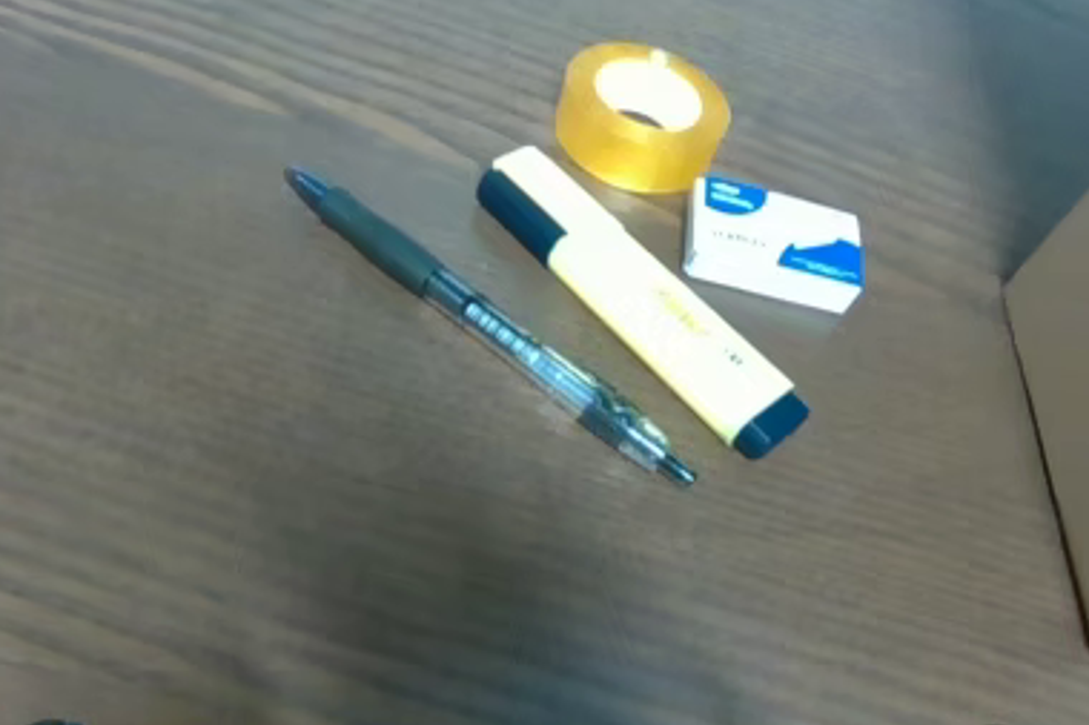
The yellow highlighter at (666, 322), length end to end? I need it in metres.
0.115 metres.
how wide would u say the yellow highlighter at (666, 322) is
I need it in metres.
0.023 metres.
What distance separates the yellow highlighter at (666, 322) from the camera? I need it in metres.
0.255 metres.
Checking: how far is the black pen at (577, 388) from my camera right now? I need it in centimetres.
24.5 centimetres.
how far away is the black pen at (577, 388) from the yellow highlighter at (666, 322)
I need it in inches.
1.3 inches.
